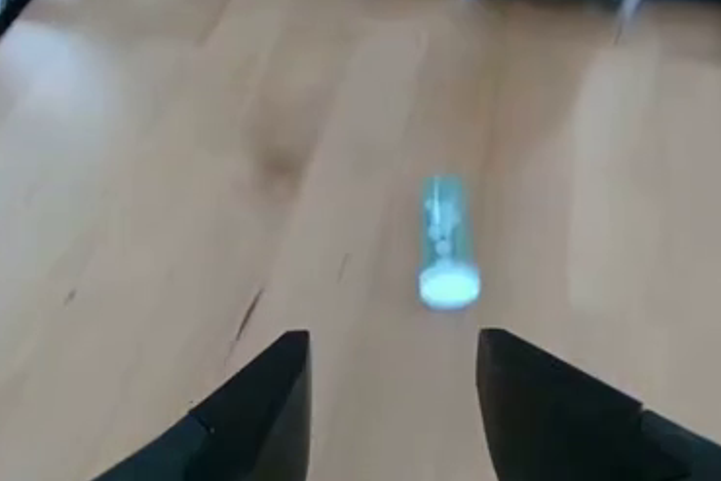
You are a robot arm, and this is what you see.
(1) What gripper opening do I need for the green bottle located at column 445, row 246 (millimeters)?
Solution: 23 millimeters
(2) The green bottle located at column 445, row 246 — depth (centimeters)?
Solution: 29.5 centimeters
